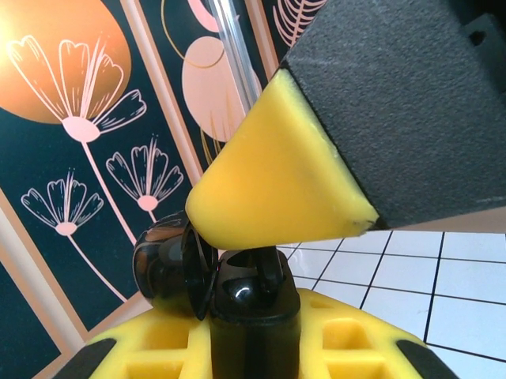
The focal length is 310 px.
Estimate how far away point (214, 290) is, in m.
0.07
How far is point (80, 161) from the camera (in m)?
0.50
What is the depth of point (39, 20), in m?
0.46
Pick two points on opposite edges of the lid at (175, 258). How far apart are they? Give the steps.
Real size ≈ 2.2 cm
Edge pixels: (137, 243), (216, 275)
Size in the image = √((216 − 137)² + (275 − 243)²) = 85 px
